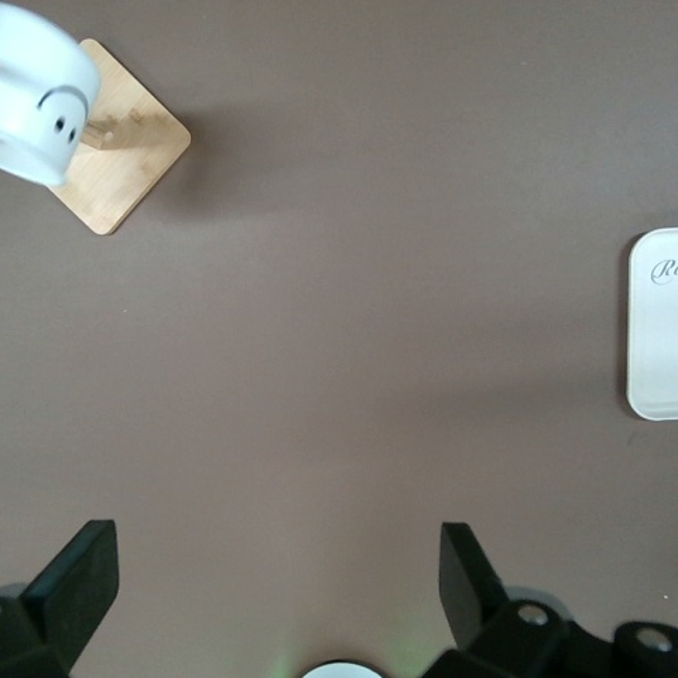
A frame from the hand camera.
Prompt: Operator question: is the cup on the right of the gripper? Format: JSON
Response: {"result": false}

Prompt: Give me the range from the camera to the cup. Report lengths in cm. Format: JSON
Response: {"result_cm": 34.8}

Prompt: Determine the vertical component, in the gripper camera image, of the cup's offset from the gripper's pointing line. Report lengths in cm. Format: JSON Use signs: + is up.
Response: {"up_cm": 19.2}

